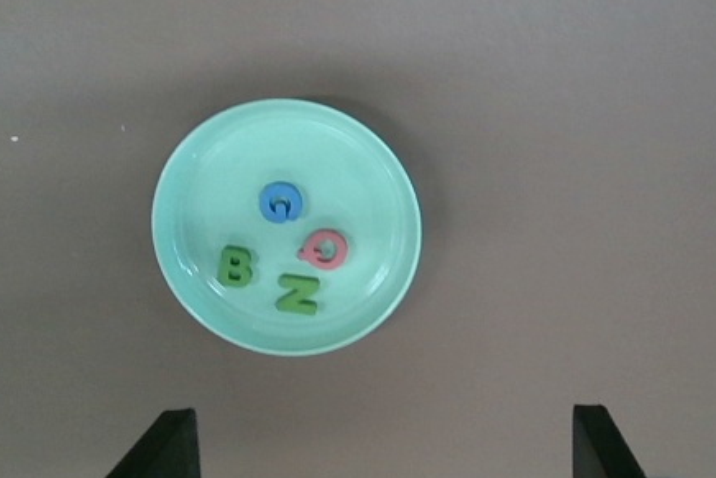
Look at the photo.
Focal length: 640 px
In the photo, does the light green plate located at column 257, row 303 appear to the left of the hand?
=> Yes
Tell me the distance from the camera to the light green plate located at column 257, row 303. Give it in meters.
=> It's about 0.504 meters away.
